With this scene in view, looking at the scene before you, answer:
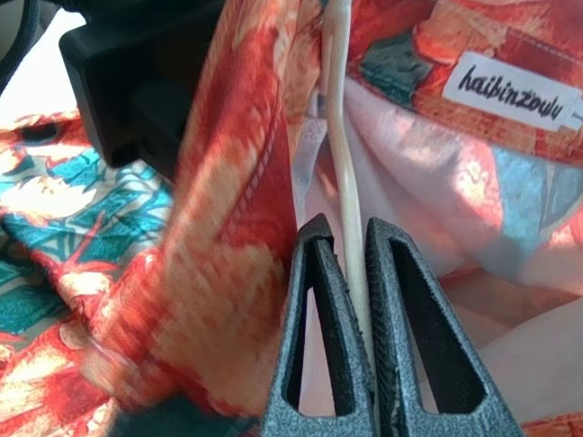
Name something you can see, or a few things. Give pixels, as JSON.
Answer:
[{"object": "hanger", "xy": [340, 113]}]

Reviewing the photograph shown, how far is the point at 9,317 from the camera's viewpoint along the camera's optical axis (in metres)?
0.324

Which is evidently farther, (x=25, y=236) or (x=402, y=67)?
(x=25, y=236)

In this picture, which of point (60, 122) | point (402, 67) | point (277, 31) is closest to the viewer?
point (277, 31)

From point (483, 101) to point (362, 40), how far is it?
0.042 meters

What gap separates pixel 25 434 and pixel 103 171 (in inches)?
7.29

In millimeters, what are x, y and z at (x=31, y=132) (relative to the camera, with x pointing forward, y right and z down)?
(461, -202, -66)

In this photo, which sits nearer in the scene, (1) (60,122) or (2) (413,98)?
(2) (413,98)

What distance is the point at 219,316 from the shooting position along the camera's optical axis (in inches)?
5.33

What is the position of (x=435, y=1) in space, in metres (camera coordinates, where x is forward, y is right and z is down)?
(0.153, 0.037, -0.056)

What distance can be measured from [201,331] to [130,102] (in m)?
0.092

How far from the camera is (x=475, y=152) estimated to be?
0.588ft

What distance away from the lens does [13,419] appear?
266 mm

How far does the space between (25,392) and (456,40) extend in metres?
0.247

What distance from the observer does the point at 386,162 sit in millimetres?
167

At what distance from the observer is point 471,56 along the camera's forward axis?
162 mm

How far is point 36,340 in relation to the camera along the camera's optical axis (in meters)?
0.308

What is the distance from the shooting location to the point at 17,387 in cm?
28.1
